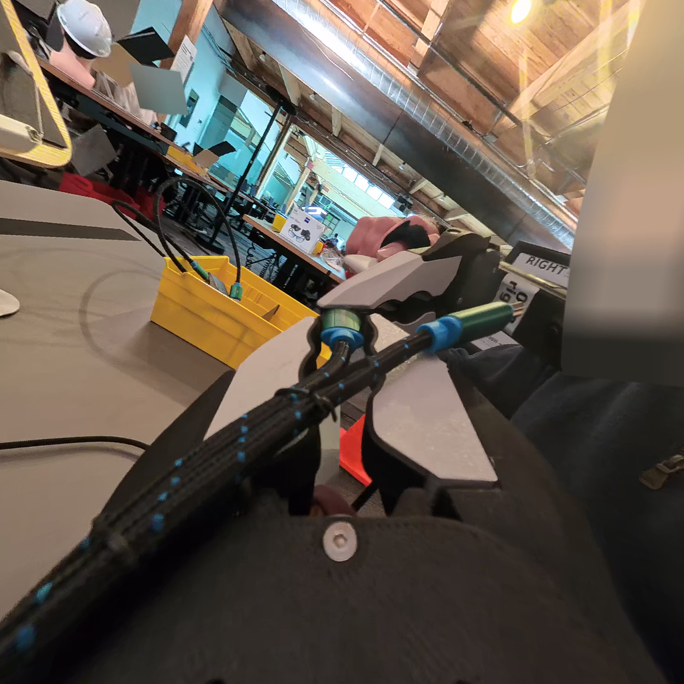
How much extra distance from the camera does the yellow bin near column 207, row 314 have compared with the grey table near column 92, row 370 in cm? Reply in plain English.
From the camera, the yellow bin near column 207, row 314 is more distant than the grey table near column 92, row 370 by 11.7 cm.

Please verify whether the lens is less than 40 cm from the spot at column 110, row 410. Answer yes or no.
Yes

From where this photo was taken, how far away is the spot at column 68, row 519 in cm? Reply in plain English.
The z-distance from the camera to the spot at column 68, row 519 is 19.5 cm.

Using depth, how far is the yellow bin near column 207, row 314 from the grey table near column 92, row 370 in cm? Reply in plain English.
The estimated distance from the grey table near column 92, row 370 to the yellow bin near column 207, row 314 is 15.2 cm.

I want to know how far the spot at column 425, row 173 is from the camera. In cm, please. Reply in plain English.
The camera is separated from the spot at column 425, row 173 by 400.1 cm.

